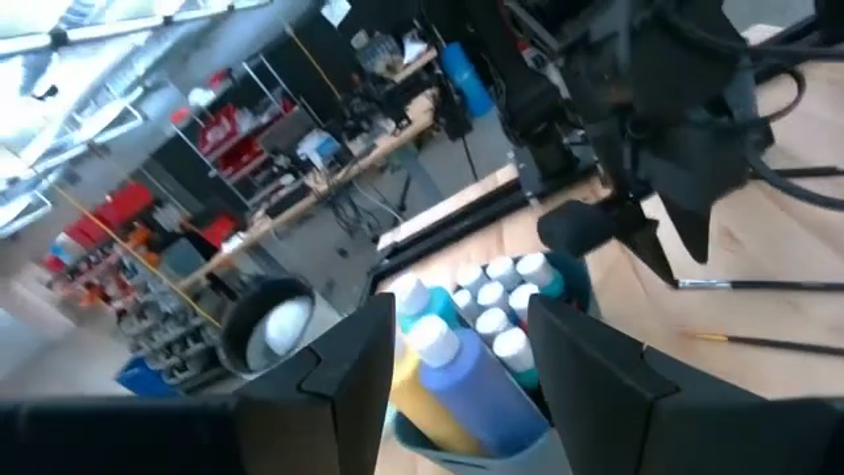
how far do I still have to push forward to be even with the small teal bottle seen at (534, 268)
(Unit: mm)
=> 242 millimetres.
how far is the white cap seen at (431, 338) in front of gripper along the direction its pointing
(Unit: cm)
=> 13.8 centimetres.
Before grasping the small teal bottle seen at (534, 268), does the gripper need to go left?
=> No.
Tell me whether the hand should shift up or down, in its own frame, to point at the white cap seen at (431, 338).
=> Down.
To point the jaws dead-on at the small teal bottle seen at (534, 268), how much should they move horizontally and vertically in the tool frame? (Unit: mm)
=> Right 83 millimetres and down 92 millimetres.
